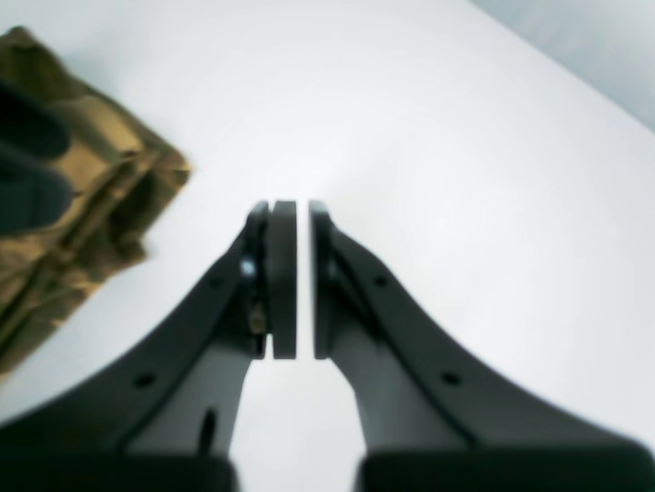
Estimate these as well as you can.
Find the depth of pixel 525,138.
421 mm
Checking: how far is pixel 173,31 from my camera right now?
349 mm
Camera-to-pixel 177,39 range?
347 mm
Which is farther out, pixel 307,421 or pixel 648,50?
Pixel 648,50
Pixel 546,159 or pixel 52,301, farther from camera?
Pixel 546,159
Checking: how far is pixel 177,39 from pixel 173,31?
11 mm
